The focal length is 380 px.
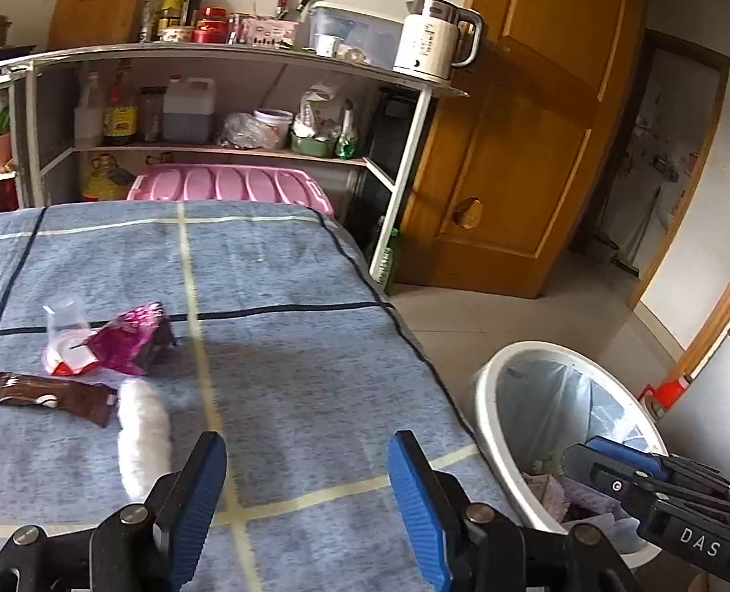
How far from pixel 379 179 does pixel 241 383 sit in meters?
1.14

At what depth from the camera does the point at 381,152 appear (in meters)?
1.25

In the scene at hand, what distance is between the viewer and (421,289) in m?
1.44

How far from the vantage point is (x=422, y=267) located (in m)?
1.40

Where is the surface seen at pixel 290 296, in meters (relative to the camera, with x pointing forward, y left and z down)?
(0.310, 0.061, 0.000)

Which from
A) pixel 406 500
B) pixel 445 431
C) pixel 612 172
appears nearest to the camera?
pixel 406 500

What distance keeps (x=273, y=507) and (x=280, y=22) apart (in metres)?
1.29

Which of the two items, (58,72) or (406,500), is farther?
(58,72)

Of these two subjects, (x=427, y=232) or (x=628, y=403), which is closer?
(x=628, y=403)

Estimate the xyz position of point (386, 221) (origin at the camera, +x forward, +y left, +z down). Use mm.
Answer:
(1115, -67, -218)

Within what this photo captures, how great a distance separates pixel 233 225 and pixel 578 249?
9.681 feet

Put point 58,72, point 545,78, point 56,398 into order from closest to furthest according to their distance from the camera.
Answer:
point 56,398, point 58,72, point 545,78

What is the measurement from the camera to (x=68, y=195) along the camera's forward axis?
95.2 centimetres

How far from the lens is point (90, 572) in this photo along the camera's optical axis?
46 millimetres

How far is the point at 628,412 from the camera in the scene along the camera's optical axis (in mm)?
338

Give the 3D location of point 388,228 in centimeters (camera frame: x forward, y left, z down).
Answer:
(112.5, -7.2, -19.9)

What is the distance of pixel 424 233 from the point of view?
133.0cm

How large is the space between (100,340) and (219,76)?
47.82 inches

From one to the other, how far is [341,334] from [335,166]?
1158 millimetres

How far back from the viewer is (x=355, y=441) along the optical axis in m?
0.21

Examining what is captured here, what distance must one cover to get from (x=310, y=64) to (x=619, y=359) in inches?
69.47

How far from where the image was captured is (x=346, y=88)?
121.1 centimetres

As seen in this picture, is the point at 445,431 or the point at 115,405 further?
the point at 445,431
